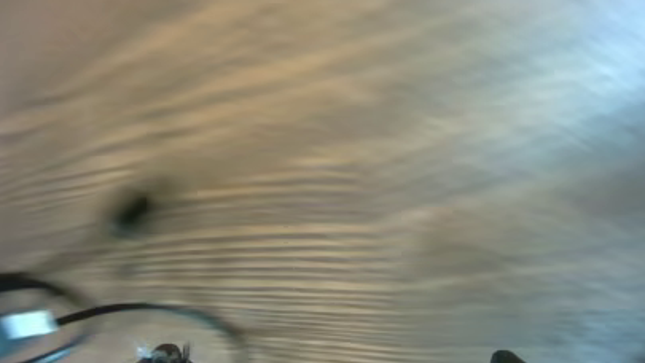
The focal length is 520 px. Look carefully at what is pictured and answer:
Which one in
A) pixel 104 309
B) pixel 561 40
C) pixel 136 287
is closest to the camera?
pixel 561 40

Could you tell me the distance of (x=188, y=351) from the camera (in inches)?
9.53

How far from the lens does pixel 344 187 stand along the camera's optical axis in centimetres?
16.6

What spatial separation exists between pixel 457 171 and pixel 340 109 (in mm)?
43

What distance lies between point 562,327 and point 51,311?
1.010 ft

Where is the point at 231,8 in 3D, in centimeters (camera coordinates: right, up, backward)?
(-3.1, 6.0, -18.2)

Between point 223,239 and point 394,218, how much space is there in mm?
81

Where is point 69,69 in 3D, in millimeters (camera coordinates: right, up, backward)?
(-123, 55, -257)

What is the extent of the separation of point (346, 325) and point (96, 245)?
0.527ft

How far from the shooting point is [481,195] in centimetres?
13.8

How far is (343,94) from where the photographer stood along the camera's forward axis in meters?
0.16

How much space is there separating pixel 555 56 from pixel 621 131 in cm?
2.3

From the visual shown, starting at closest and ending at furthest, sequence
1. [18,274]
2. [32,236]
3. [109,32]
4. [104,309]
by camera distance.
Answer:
[109,32] < [104,309] < [32,236] < [18,274]

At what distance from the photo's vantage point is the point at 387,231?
0.524ft

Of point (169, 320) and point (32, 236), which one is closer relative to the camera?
point (169, 320)

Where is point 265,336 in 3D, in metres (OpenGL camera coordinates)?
(-0.022, -0.062, -0.206)

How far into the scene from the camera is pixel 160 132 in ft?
0.73

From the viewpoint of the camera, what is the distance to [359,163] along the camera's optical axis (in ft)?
0.53

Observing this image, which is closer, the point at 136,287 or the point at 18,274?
the point at 136,287

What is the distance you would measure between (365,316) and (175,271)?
0.10m

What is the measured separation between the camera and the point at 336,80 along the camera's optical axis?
160mm

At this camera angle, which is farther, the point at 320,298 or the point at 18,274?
the point at 18,274

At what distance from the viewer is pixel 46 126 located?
0.926 feet
